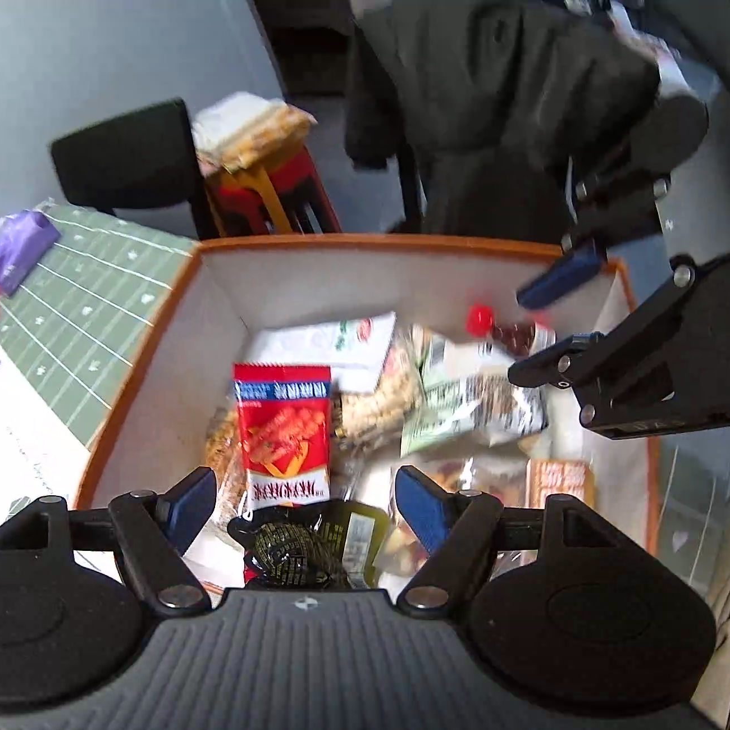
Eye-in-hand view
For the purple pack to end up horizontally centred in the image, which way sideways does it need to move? right
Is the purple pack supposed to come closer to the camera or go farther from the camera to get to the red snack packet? closer
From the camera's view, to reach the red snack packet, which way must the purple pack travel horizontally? right
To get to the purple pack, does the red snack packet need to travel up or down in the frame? up
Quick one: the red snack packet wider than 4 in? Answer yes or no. no
